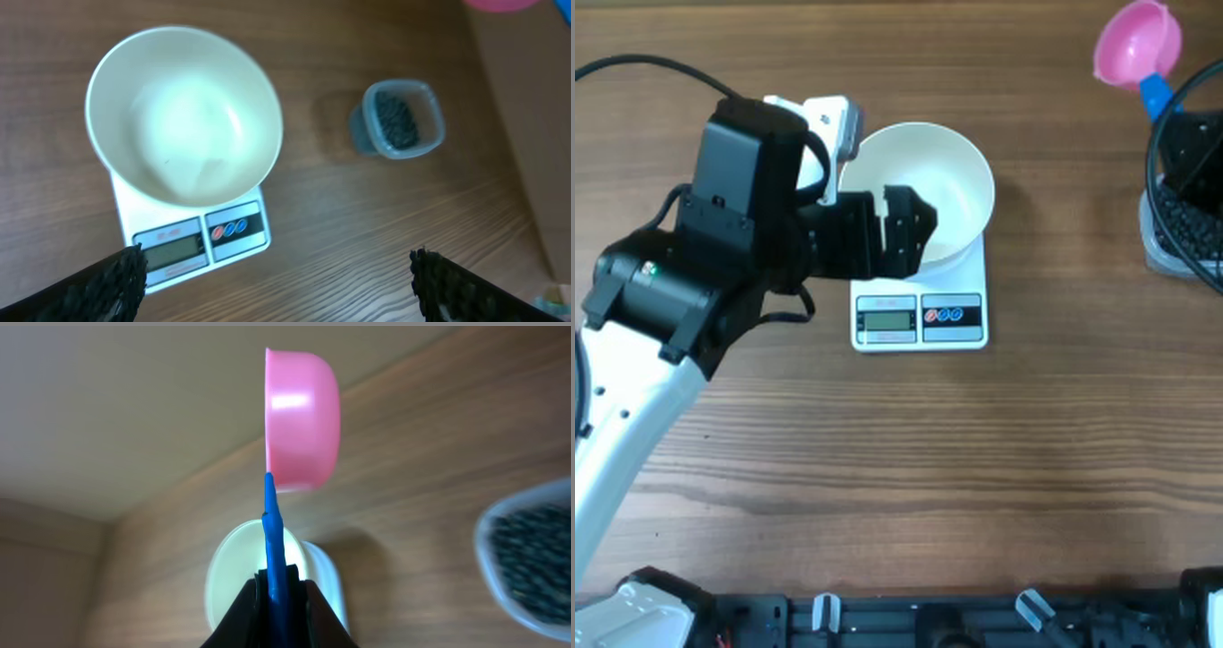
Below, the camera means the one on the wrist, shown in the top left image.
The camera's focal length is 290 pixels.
Operator: How far across, left or right, is the shiny round white bowl seen at (179, 117) from the jaws (cm)?
Robot: left: 11.4 cm
Operator: How far across, left or right, is the tiny black beans seen at (394, 121) from the jaws (cm)?
Robot: right: 16.7 cm
Operator: How far across, left or right, is the flat white scale seen at (236, 227) from the jaws (cm)?
Robot: left: 5.7 cm
Operator: How far must I push the gripper forward so the fingertips line up with the tiny black beans seen at (394, 121) (cm)?
Robot: 35.8 cm
Operator: Along the direction of approach, how far does the shiny round white bowl seen at (179, 117) lie ahead of the tips (cm)?
Robot: 22.7 cm
